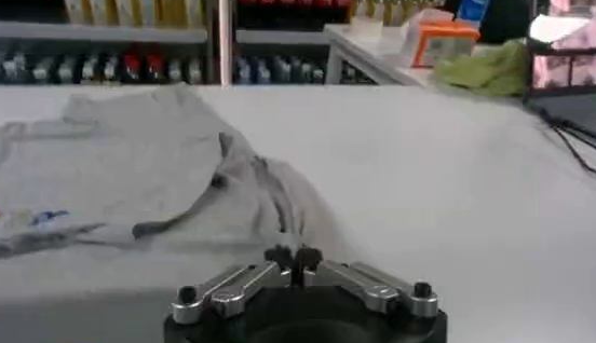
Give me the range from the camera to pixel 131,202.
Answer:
around 0.306 m
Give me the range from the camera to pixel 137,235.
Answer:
around 0.267 m
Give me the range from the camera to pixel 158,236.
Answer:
around 0.269 m
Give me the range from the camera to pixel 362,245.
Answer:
around 0.309 m
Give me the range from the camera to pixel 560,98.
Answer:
around 0.697 m
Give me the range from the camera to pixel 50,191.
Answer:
around 0.309 m
